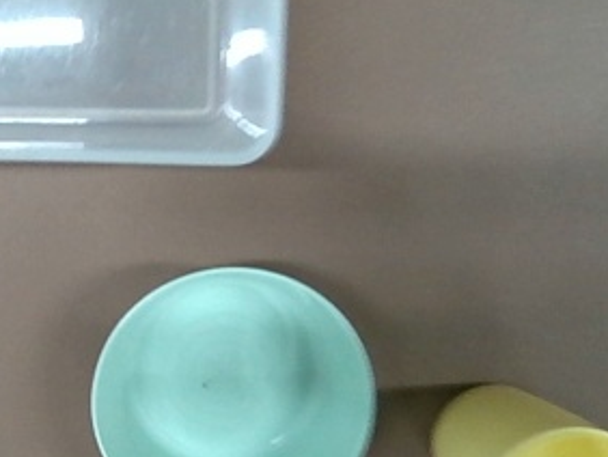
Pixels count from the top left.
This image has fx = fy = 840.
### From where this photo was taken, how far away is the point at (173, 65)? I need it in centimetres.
About 37.3 centimetres.

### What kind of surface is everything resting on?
Everything is on a plain, flat brown surface.

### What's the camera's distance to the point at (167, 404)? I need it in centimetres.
About 39.3 centimetres.

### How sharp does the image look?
Slightly soft and grainy

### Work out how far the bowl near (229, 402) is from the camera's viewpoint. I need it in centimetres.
About 39.8 centimetres.

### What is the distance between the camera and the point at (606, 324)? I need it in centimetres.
About 42.6 centimetres.

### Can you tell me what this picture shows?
It shows a round mint-green bowl, part of a clear rectangular plastic container and part of a yellow cup, seen from above on a brown surface.

